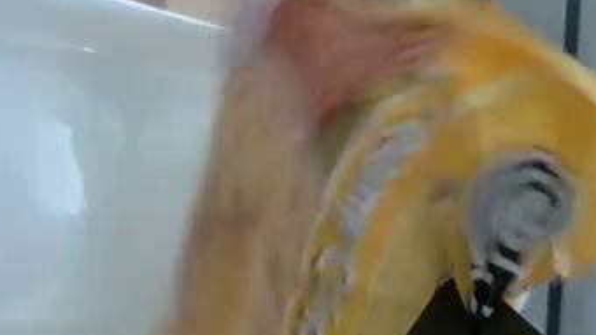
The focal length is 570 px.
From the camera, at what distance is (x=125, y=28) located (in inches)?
8.43

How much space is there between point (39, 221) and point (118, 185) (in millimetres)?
30

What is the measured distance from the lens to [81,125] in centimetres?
23.3

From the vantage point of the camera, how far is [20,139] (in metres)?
0.22

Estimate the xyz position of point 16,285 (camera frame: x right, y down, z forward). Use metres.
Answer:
(-0.099, 0.043, 0.219)

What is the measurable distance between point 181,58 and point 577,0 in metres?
1.82

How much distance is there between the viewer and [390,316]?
11.8 cm

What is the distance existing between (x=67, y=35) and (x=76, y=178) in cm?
5.2

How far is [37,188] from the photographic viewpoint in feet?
0.74

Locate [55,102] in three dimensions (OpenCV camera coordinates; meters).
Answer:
(-0.087, -0.023, 0.229)

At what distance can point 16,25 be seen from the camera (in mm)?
209

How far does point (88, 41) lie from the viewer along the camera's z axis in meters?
0.22

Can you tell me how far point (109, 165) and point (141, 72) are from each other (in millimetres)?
38

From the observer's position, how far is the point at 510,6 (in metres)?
1.58

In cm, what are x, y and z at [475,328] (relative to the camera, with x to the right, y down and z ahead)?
(2.7, 2.4, 8.1)

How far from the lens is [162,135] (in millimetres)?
247

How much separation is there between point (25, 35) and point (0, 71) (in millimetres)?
16

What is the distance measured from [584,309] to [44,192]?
5.991ft
